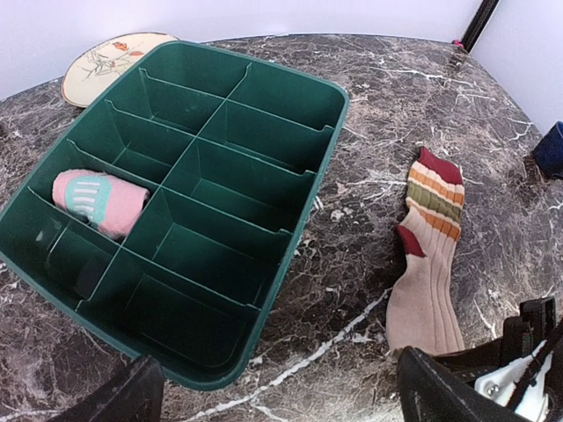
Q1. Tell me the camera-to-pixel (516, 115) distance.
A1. 50.3 cm

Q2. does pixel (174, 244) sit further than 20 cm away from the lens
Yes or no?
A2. yes

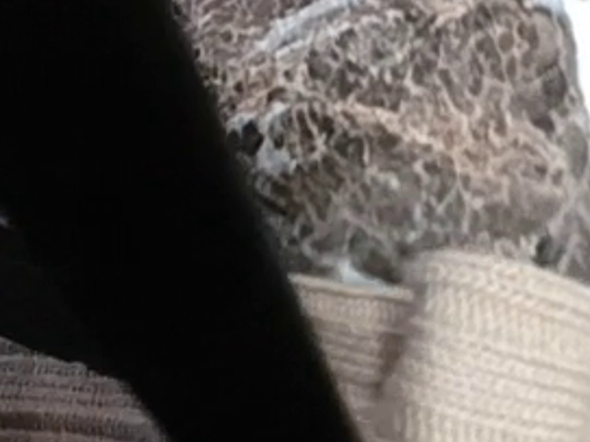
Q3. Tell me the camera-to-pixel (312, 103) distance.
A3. 11.7 cm

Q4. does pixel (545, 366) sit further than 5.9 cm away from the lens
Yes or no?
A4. yes

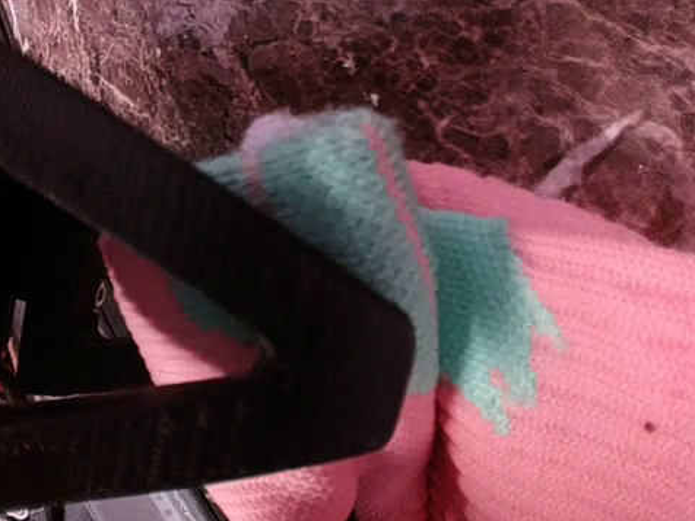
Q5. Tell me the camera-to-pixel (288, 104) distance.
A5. 10.5 cm

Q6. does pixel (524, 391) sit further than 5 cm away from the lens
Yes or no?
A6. yes

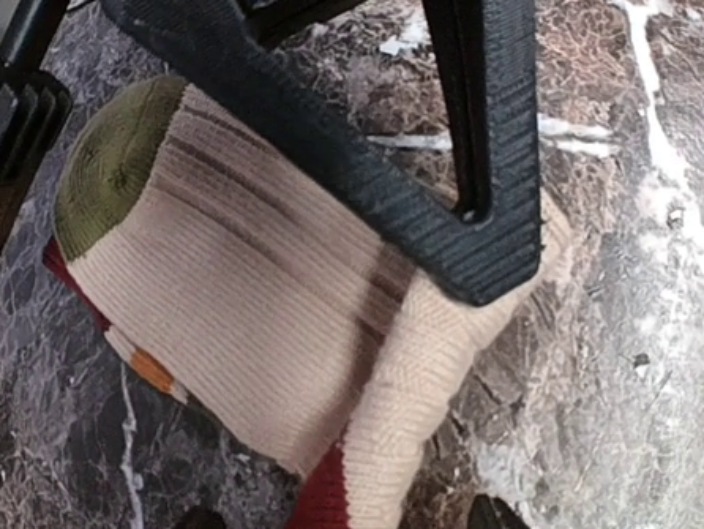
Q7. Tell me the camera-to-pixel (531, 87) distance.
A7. 7.9 cm

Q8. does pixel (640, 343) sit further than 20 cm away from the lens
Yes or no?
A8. no

